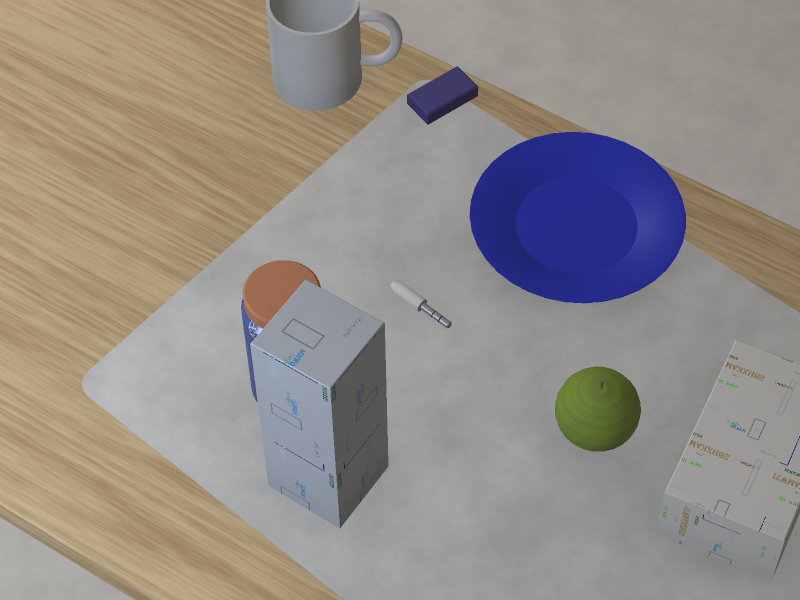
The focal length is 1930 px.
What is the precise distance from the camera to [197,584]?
1.448 metres

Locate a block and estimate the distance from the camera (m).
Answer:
[442,95], 1.702 m

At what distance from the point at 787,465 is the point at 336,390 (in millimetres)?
351

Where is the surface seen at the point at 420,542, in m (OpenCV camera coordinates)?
(0.016, 0.184, 1.466)

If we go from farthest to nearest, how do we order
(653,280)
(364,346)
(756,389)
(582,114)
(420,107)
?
(582,114) > (420,107) > (653,280) > (756,389) > (364,346)

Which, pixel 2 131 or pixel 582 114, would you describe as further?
pixel 582 114

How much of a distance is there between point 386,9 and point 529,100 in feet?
0.870

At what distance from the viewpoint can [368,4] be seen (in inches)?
110.14

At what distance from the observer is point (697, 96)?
105.97 inches

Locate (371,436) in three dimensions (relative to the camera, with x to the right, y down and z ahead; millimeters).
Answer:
(-21, 101, 1433)

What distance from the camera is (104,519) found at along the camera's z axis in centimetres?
148.0

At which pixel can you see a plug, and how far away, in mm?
[417, 302], 1580 mm

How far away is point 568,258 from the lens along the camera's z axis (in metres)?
1.613

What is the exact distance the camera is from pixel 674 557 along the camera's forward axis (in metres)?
1.457

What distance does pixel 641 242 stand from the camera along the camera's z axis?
5.310ft

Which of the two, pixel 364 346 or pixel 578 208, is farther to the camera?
pixel 578 208

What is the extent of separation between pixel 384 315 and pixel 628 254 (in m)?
0.211

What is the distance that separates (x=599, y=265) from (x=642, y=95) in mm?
1128

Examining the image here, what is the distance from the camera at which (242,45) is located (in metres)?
1.760
